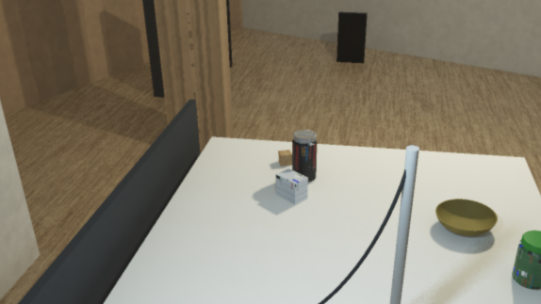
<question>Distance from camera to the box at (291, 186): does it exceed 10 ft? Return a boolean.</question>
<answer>False</answer>
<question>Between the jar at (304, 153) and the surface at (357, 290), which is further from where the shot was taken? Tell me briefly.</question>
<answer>The more distant is the jar at (304, 153).</answer>
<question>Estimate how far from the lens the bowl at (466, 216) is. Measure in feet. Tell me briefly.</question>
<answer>4.7 ft or so.</answer>
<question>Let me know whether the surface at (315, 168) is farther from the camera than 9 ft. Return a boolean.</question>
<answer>False</answer>
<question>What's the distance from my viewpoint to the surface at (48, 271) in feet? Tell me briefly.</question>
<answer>Roughly 3.6 ft from the viewpoint.</answer>
